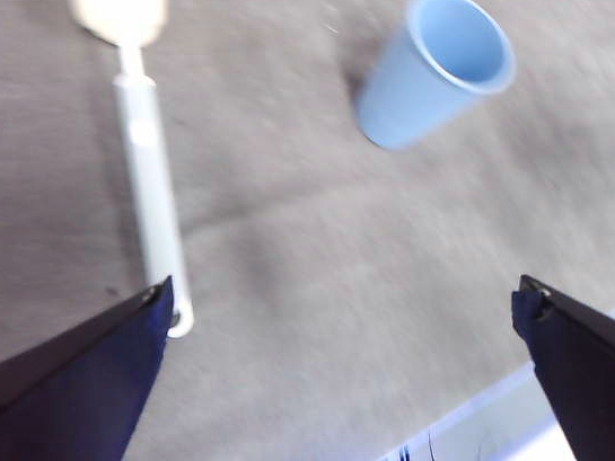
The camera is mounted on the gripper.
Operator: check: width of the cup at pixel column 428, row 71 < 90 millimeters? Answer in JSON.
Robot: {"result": true}
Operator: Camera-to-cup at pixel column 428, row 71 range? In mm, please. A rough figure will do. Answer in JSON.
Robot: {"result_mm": 335}
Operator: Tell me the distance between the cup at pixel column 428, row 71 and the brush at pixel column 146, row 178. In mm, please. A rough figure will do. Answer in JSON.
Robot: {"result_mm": 189}
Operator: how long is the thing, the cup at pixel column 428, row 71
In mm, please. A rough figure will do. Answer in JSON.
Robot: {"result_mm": 117}
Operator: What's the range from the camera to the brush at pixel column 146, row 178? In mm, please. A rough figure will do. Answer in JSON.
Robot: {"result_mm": 307}
